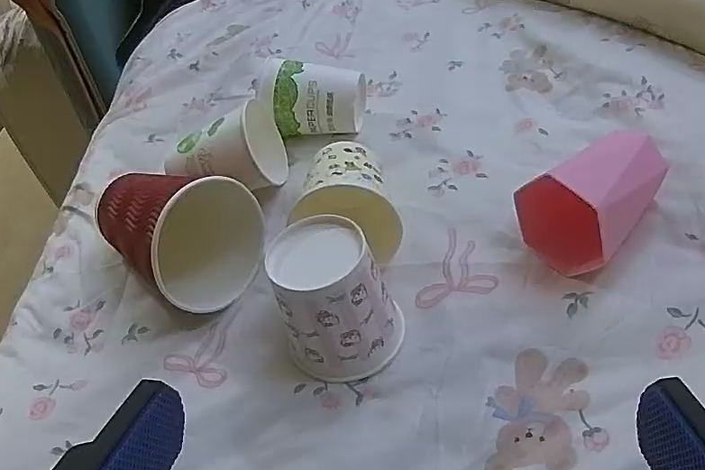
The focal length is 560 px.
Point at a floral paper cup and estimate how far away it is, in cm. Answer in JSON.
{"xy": [308, 96], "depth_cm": 43.6}
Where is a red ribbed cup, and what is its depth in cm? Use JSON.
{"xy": [128, 210], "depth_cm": 33.4}
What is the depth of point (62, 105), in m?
0.83
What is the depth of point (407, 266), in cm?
35.3
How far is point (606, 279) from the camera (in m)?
0.32
